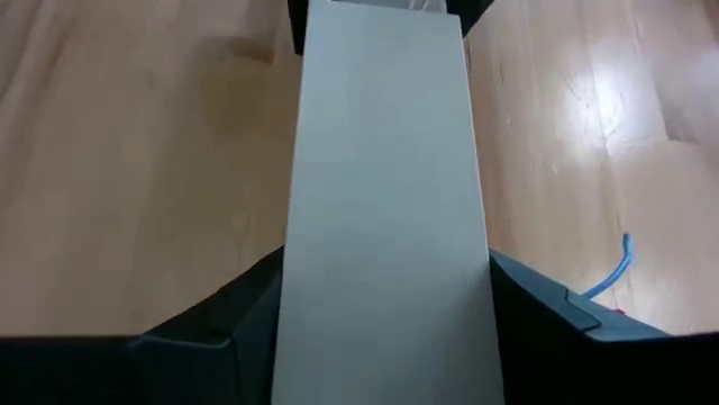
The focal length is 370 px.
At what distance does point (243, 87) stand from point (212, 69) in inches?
0.60

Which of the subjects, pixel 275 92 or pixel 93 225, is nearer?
pixel 93 225

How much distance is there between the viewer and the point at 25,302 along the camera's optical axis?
11.7cm

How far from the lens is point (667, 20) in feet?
0.771

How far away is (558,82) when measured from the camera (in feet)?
0.654

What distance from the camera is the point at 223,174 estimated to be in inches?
5.64

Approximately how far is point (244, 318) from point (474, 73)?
0.563ft

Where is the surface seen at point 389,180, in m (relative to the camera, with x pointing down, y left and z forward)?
(-0.005, -0.007, 0.089)

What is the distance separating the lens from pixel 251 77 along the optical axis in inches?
6.22

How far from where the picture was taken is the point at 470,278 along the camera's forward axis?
3.21 inches

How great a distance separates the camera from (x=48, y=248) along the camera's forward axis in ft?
0.403

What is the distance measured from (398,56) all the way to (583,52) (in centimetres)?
16.6

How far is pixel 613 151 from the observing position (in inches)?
7.66

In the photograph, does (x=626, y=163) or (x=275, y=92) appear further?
(x=626, y=163)

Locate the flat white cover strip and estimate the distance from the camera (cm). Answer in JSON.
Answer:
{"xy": [382, 203], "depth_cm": 8.6}

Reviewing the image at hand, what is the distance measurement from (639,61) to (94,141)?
292 millimetres

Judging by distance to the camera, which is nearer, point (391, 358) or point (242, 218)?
point (391, 358)

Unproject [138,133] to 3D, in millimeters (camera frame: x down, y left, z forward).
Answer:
(-26, 87, 141)
